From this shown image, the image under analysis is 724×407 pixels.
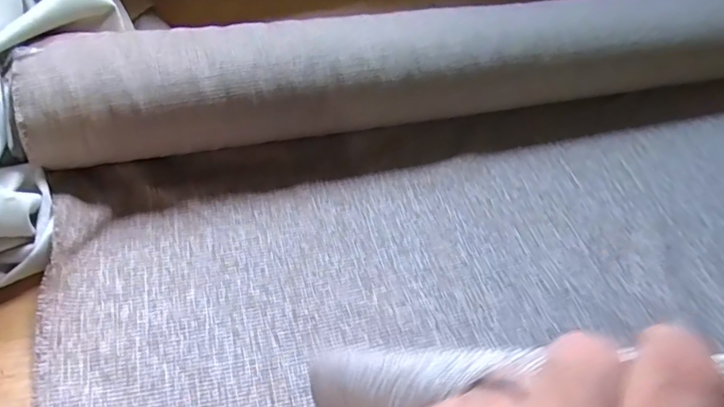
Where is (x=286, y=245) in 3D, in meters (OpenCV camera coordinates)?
(-0.115, 0.062, 0.740)

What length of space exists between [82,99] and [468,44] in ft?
1.933

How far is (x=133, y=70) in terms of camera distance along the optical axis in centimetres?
66.7

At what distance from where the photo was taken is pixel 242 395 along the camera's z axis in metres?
0.614

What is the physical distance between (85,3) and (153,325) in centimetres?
48.2

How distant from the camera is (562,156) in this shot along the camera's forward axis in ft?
2.977

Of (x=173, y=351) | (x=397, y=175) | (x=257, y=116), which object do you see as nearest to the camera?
(x=173, y=351)

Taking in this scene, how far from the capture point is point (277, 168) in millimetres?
819

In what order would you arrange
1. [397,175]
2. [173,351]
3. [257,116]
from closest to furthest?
[173,351]
[257,116]
[397,175]

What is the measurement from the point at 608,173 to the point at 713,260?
0.667 ft

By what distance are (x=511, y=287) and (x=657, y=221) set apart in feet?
1.018

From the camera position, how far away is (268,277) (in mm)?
706

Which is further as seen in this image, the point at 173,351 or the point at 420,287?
the point at 420,287

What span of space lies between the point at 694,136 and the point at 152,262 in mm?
994

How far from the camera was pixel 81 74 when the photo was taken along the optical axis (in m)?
0.651

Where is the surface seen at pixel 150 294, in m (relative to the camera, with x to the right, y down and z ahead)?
(-0.290, 0.125, 0.670)

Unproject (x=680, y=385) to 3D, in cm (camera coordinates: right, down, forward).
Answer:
(6.9, 3.9, 11.3)

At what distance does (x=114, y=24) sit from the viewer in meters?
0.754

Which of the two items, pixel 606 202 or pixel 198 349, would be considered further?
pixel 606 202

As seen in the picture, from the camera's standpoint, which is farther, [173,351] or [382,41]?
[382,41]

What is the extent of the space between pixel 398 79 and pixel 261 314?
408 millimetres

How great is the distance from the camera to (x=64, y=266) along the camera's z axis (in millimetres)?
649

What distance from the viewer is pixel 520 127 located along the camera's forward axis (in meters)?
0.987
